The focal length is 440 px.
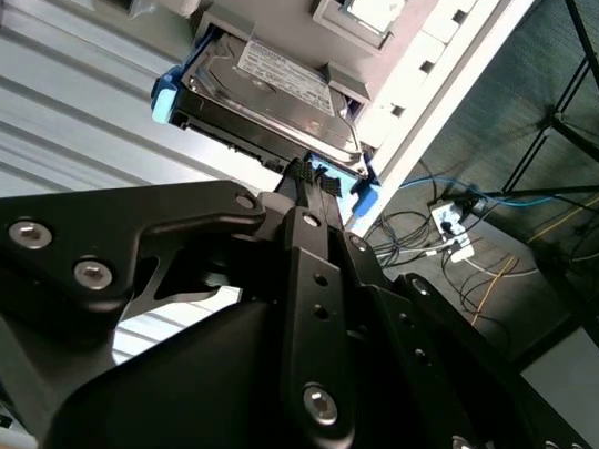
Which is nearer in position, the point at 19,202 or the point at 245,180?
the point at 19,202

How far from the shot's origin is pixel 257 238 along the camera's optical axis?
0.368 ft

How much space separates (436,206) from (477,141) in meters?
0.227

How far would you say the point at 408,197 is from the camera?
4.505 feet

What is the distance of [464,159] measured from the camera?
51.09 inches

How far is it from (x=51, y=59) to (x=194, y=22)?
4.69 inches

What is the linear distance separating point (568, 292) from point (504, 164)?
431mm

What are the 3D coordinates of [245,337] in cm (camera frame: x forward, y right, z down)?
(8.0, -1.0, 2.1)

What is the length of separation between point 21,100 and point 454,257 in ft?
4.446

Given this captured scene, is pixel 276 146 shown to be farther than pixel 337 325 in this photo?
Yes

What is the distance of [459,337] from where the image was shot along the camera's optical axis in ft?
0.348

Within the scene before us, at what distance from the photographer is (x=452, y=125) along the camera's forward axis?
1240 millimetres

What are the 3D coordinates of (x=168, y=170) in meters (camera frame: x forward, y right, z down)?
(0.385, -0.117, -0.048)

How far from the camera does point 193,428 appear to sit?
0.196 feet

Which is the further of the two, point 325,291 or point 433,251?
point 433,251

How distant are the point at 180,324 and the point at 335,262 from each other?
0.407 m

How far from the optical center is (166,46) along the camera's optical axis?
324 millimetres

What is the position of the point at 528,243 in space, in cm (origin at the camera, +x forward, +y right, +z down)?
(143.8, 73.8, 6.1)

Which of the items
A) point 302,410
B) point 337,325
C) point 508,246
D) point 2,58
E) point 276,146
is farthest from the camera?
point 508,246

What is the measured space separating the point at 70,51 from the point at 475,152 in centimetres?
118.1

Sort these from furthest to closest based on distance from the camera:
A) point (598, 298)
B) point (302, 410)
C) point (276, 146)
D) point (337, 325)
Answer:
point (598, 298) > point (276, 146) > point (337, 325) > point (302, 410)

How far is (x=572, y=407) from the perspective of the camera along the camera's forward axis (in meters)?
1.524

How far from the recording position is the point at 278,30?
315mm
